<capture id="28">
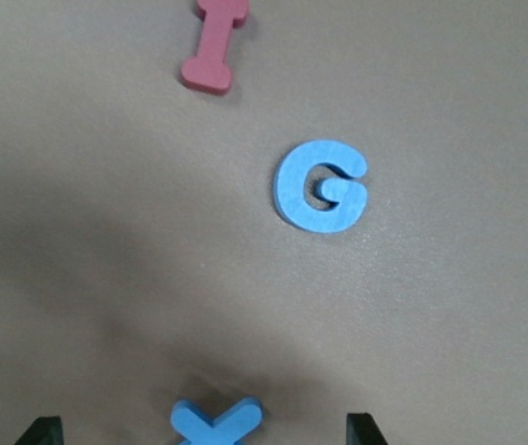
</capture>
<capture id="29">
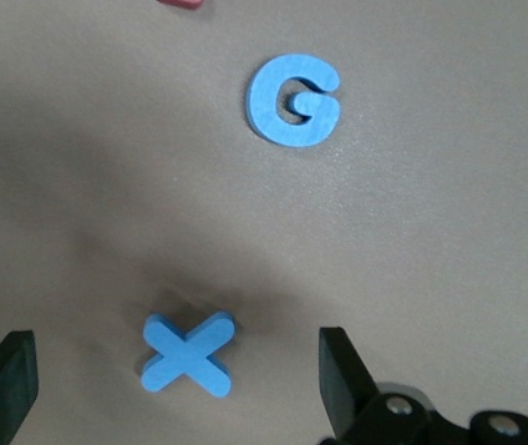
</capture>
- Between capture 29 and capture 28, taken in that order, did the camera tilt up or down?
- Up
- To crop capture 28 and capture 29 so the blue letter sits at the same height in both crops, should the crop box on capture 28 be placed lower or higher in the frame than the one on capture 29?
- Lower
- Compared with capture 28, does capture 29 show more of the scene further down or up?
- Down
